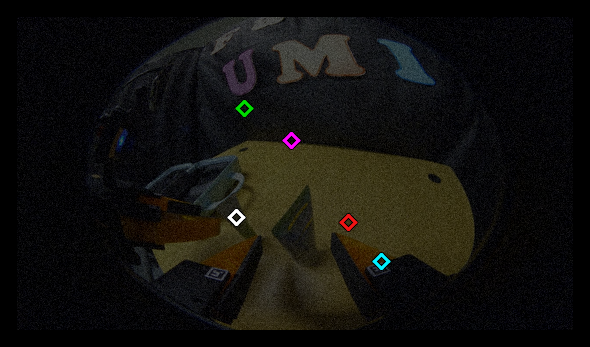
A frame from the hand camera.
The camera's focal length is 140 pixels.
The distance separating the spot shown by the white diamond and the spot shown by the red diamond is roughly 195 mm.
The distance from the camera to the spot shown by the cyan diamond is 71 mm.
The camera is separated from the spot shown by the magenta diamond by 631 mm.
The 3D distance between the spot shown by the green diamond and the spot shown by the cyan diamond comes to 801 mm.
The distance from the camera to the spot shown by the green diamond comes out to 629 mm.
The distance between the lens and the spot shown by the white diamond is 174 mm.
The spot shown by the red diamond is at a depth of 234 mm.
